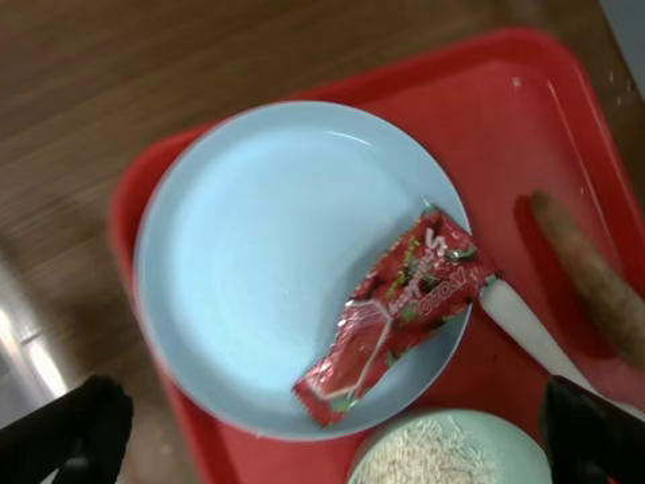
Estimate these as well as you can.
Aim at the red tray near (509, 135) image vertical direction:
up
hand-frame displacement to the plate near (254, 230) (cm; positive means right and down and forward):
[-4.6, 3.5, 16.5]
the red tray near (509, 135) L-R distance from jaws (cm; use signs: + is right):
11.5
